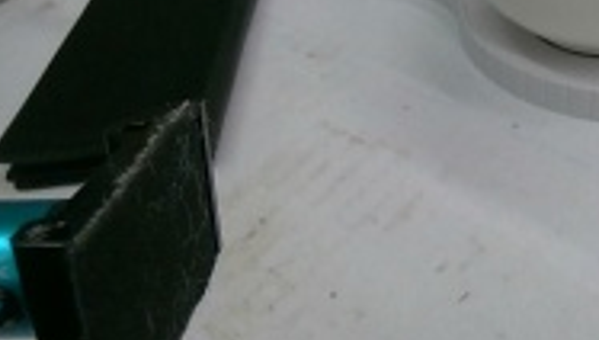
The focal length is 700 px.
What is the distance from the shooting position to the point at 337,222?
0.261m

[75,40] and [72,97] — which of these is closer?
[72,97]

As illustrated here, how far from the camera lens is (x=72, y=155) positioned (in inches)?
11.95

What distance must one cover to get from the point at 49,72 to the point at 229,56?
0.089 m

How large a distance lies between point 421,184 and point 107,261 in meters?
0.198

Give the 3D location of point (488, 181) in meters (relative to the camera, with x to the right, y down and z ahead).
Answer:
(0.072, 0.004, 0.257)

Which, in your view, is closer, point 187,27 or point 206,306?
point 206,306

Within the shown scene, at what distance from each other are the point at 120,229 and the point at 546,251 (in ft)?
0.584

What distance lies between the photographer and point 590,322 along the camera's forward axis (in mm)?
202

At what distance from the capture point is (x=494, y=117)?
28.4cm

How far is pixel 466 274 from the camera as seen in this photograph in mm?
228

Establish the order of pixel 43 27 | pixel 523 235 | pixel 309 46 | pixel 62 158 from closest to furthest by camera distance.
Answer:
pixel 523 235 → pixel 62 158 → pixel 309 46 → pixel 43 27

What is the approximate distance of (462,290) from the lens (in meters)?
0.224

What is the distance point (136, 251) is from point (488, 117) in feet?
0.739

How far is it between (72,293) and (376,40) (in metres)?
0.293

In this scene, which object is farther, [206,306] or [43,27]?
[43,27]

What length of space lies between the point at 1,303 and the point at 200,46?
0.899 ft

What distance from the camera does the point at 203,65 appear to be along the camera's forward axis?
1.085ft

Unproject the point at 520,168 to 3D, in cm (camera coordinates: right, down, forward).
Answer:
(8.5, -0.1, 25.9)

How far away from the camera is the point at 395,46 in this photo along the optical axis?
1.119 ft

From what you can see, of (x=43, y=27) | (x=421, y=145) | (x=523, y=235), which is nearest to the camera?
(x=523, y=235)

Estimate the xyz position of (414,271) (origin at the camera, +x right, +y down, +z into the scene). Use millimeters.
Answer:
(40, 35, 235)

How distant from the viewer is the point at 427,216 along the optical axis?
252 mm
